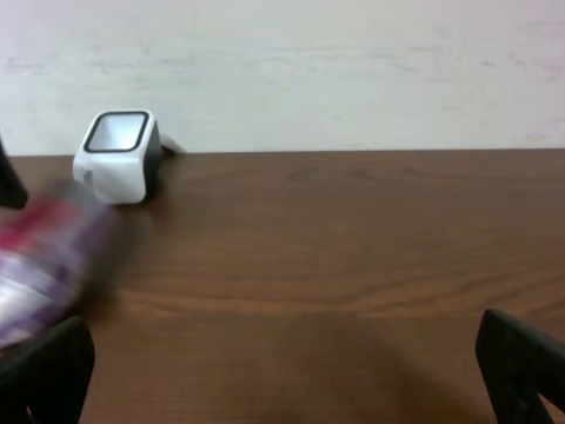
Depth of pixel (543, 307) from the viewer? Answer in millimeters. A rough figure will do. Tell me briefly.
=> Pixel (543, 307) is at a depth of 317 millimetres.
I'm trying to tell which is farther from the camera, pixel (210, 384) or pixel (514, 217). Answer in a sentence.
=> Of pixel (210, 384) and pixel (514, 217), the more remote from the camera is pixel (514, 217).
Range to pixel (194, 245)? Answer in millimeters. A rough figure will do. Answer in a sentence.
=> Relative to the camera, pixel (194, 245) sits at a depth of 403 millimetres.
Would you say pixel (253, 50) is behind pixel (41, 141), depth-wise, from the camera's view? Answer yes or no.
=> No.
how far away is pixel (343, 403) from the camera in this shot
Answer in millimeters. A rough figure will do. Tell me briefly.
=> The photo places pixel (343, 403) at a depth of 252 millimetres.
